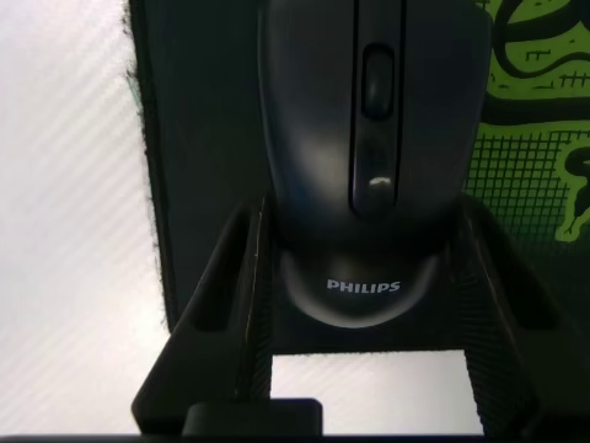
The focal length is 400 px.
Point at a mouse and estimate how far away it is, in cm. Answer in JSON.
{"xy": [374, 65], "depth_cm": 8.8}
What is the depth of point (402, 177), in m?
0.10
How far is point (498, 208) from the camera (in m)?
0.15
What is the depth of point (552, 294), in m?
0.09
